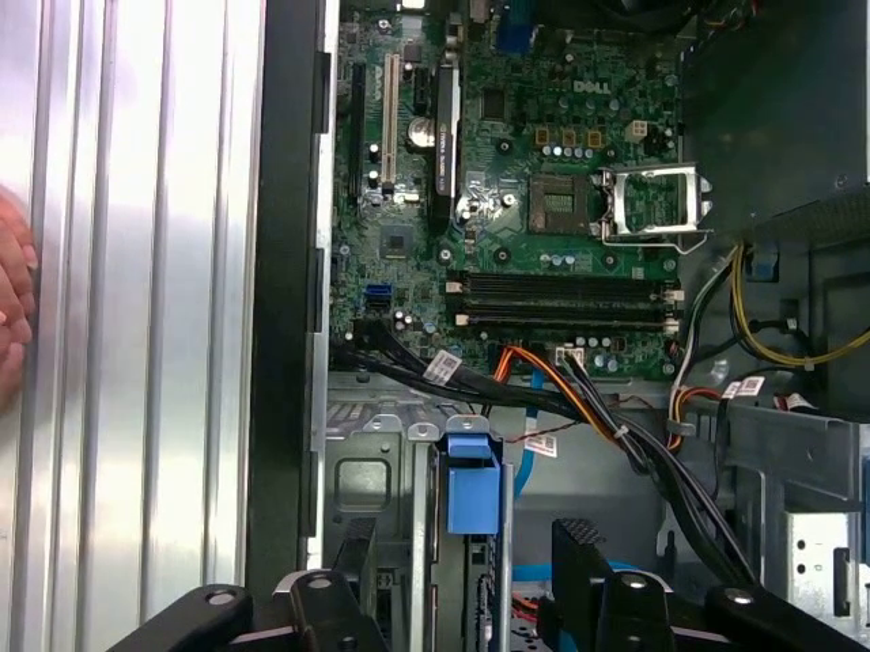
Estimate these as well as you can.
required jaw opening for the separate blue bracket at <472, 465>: 0.8 in
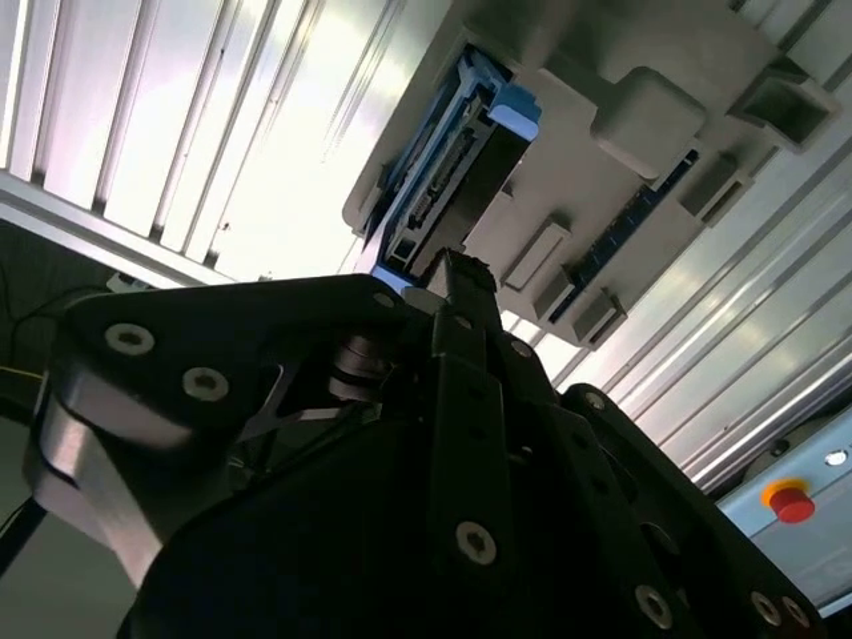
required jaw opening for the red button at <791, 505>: 1.0 in
